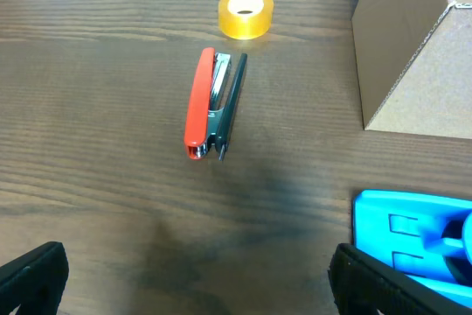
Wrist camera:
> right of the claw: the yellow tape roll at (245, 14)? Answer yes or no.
Yes.
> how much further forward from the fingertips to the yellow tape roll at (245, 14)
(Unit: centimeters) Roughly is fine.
22 centimeters.
